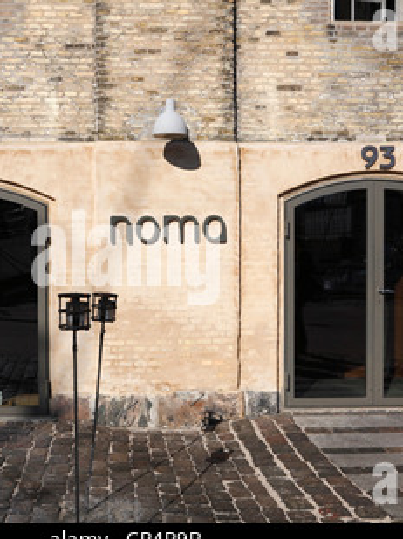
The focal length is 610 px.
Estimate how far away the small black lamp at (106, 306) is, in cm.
489.8
